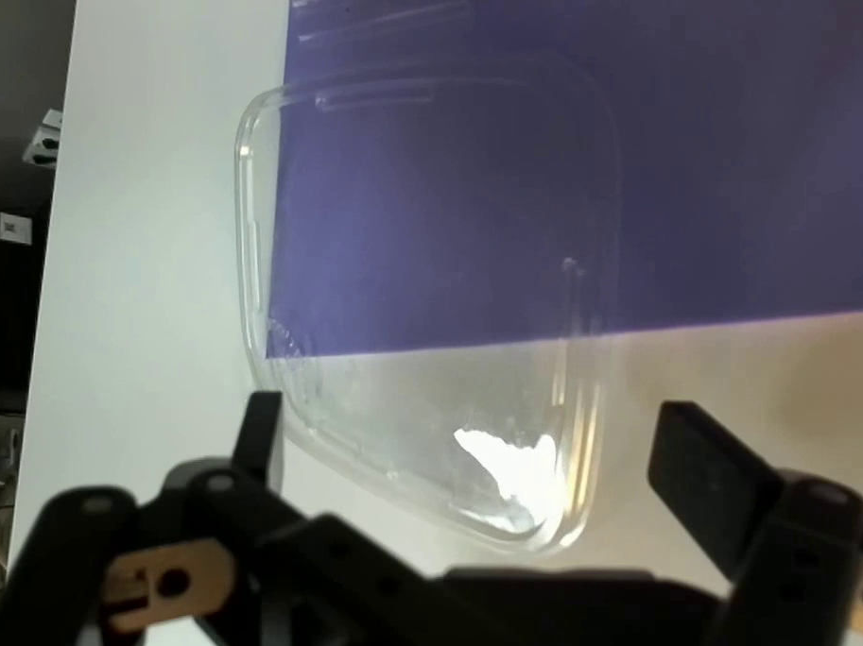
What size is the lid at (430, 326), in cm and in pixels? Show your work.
Actual span ≈ 16.7 cm
Endpoints: (426, 64), (434, 513)
Span in pixels = sqrt((434 - 426)^2 + (513 - 64)^2) = 449 px
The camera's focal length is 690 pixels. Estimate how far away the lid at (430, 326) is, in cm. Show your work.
Distance from the camera = focal length * actual span / span in pixels = 690 * 16.7 / 449 = 25.7 cm
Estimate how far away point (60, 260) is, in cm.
59.3
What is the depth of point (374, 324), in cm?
27.3
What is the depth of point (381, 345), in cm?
26.9
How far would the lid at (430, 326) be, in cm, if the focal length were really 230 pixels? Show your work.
Distance from the camera = focal length * actual span / span in pixels = 230 * 16.7 / 449 = 8.6 cm
